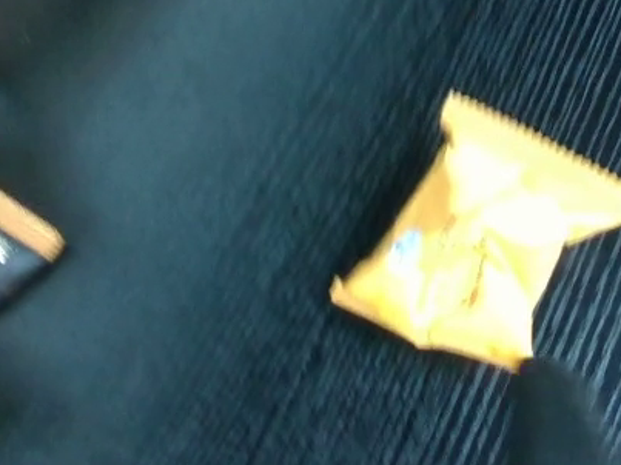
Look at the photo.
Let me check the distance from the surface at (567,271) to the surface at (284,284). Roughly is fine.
10 centimeters
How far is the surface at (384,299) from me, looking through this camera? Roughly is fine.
30 centimeters
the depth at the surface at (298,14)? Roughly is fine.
36 centimeters
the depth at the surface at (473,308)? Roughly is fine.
30 centimeters
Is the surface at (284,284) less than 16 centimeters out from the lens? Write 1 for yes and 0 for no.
0
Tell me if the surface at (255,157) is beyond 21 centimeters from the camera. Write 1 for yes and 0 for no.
1
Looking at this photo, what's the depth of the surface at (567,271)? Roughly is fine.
33 centimeters
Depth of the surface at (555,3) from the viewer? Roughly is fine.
36 centimeters
